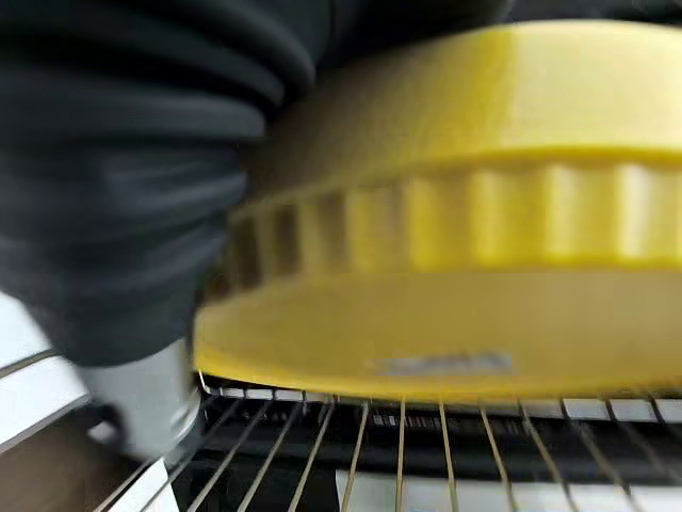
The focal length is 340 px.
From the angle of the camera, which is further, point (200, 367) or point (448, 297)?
point (200, 367)

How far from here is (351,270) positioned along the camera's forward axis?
91 millimetres

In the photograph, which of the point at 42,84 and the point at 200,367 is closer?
the point at 42,84

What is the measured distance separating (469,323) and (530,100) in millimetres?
76

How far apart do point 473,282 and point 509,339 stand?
5.3 centimetres

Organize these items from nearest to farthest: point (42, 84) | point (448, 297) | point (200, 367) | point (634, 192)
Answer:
point (42, 84) → point (634, 192) → point (448, 297) → point (200, 367)

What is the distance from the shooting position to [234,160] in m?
0.073

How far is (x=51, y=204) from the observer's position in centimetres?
6.1

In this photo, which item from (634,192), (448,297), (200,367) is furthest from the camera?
(200,367)

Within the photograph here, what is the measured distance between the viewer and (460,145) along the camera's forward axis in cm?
7.3

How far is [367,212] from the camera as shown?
85 millimetres

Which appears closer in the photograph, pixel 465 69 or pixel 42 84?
pixel 42 84

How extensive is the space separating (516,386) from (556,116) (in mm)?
124

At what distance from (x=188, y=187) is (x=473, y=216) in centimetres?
6.4

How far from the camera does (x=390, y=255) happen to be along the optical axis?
88 millimetres

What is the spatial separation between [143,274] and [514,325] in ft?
0.424

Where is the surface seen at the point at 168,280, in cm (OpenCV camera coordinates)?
(-3.7, 0.2, 8.0)

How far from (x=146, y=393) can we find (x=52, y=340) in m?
0.036

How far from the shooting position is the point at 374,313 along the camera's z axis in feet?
0.374

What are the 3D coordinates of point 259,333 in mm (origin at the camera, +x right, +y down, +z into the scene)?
(-26, 24, 133)

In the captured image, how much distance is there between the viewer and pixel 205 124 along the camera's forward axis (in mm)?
64

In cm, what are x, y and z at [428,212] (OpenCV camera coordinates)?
(2.5, -1.5, 8.2)

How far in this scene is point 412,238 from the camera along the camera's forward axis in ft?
0.277
